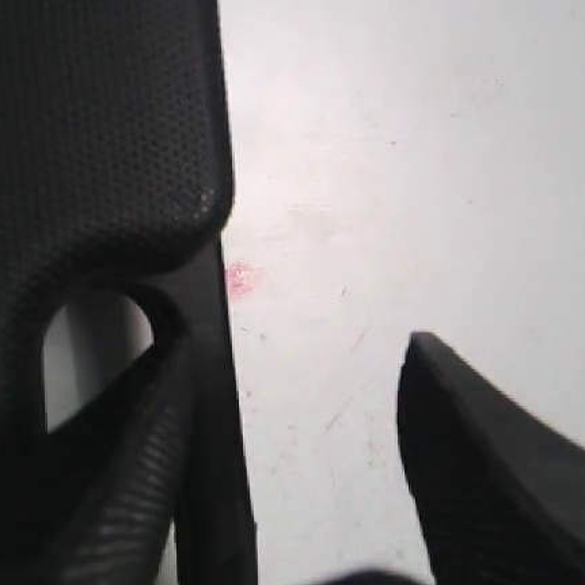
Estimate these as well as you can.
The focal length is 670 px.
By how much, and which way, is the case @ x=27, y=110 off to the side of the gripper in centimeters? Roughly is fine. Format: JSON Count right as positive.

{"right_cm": -5}

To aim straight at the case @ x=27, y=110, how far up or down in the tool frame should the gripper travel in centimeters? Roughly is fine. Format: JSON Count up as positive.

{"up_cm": 5}

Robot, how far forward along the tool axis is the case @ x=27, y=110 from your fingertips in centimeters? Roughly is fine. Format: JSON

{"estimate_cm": 1}

